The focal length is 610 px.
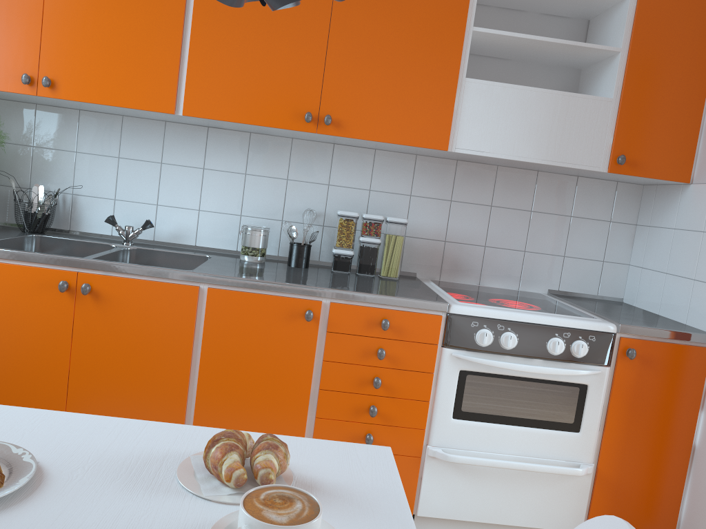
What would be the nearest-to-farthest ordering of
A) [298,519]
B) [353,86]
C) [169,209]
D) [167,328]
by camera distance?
[298,519] → [167,328] → [353,86] → [169,209]

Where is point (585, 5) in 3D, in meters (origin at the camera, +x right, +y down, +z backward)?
(1.04, -1.05, -2.53)

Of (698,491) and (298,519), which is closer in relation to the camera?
(298,519)

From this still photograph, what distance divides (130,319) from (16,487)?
4.55 feet

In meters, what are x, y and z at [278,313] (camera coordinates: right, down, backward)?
(-0.19, 0.19, -2.12)

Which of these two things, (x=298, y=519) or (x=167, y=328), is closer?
(x=298, y=519)

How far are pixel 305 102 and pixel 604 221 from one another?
1.49 metres

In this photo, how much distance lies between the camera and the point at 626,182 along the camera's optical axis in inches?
110

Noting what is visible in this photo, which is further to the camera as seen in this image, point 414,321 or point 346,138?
point 346,138

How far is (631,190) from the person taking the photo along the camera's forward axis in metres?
2.80

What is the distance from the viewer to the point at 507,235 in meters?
2.80

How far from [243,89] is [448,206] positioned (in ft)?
3.46

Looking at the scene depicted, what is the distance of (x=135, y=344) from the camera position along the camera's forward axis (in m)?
2.11

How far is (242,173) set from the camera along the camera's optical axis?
2727 mm

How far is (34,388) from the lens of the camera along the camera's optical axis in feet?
6.94

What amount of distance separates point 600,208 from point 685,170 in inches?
16.8

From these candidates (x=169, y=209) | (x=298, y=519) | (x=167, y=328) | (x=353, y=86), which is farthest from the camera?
(x=169, y=209)

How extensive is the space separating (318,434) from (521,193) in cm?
143

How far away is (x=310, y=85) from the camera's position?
2344mm

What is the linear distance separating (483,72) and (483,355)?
51.4 inches

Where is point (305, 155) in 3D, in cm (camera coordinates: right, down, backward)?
(-13, -46, -273)

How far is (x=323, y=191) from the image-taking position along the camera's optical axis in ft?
9.01

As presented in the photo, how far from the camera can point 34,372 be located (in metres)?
2.11
